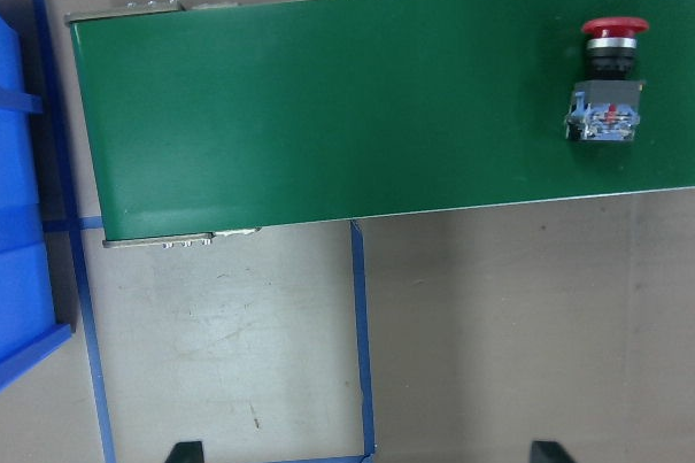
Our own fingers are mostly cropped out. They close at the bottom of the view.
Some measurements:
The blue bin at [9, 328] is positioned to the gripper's left.
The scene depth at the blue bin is 15.5 in.
